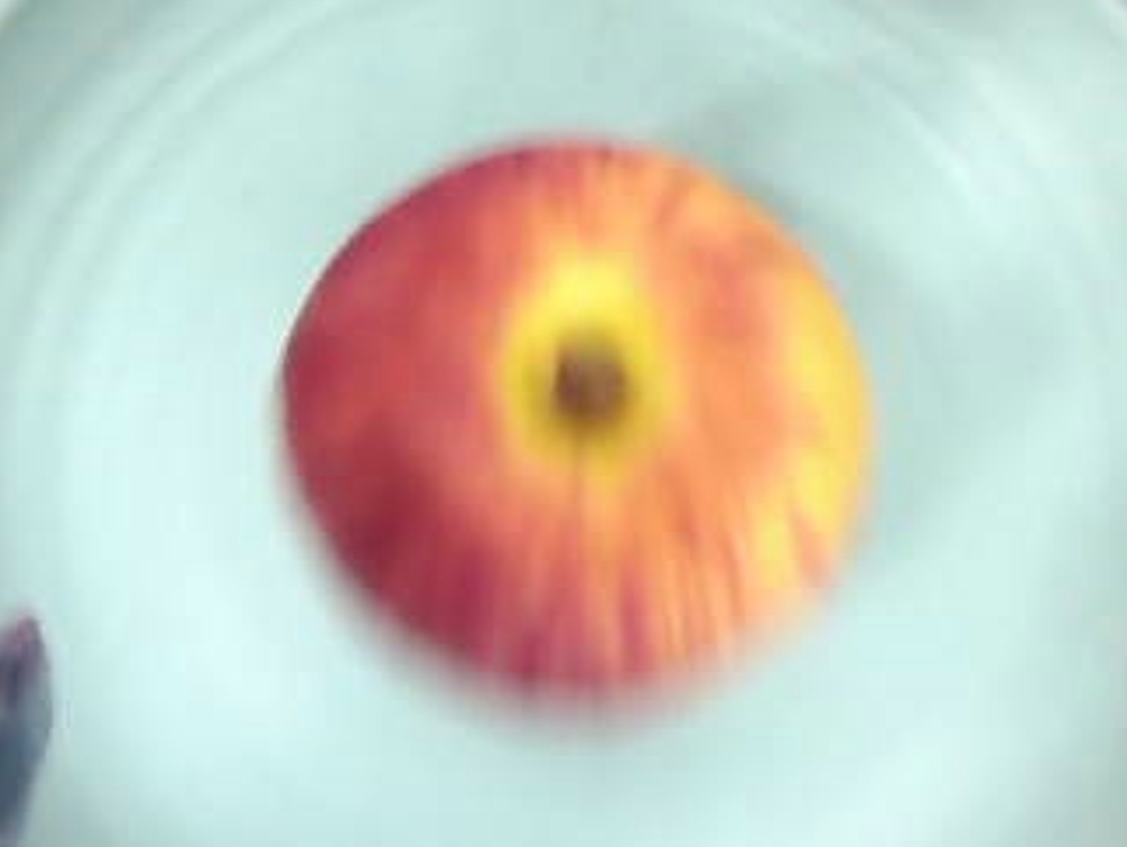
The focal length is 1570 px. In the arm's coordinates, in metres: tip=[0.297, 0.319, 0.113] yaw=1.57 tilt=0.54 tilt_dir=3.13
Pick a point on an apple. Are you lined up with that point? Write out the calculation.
Apple: at (579, 414)
Spot straight below the gripper: (598, 655)
Offset right in the image: about -0.002 m
Offset up in the image: about 0.025 m
Image right, in the arm's axes = (cos(yaw), sin(yaw)) = (cos(1.57), sin(1.57)) = (0.001, 1.000)
Image up, in the arm's axes = (-sin(yaw), cos(yaw)) = (-1.000, 0.001)
Move = offset right * image right + offset up * image up = -0.002 * (0.001, 1.000) + 0.025 * (-1.000, 0.001) = (-0.025, -0.002) m
Goal = tip + move = (0.297, 0.319) + (-0.025, -0.002) = (0.272, 0.317) m
Distance to move = sqrt((-0.025)^2 + (-0.002)^2) = 0.025 m
Lined up (within 0.02 m)? 0.025 >= 0.02, so no
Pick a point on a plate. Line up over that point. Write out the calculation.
Plate: at (159, 152)
Spot straight below the gripper: (598, 655)
Offset right in the image: about -0.066 m
Offset up in the image: about 0.073 m
Image right, in the arm's axes = (cos(yaw), sin(yaw)) = (cos(1.57), sin(1.57)) = (0.001, 1.000)
Image up, in the arm's axes = (-sin(yaw), cos(yaw)) = (-1.000, 0.001)
Move = offset right * image right + offset up * image up = -0.066 * (0.001, 1.000) + 0.073 * (-1.000, 0.001) = (-0.073, -0.066) m
Goal = tip + move = (0.297, 0.319) + (-0.073, -0.066) = (0.224, 0.253) m
Distance to move = sqrt((-0.073)^2 + (-0.066)^2) = 0.098 m
Lined up before moving (within 0.02 m)? 0.098 >= 0.02, so no
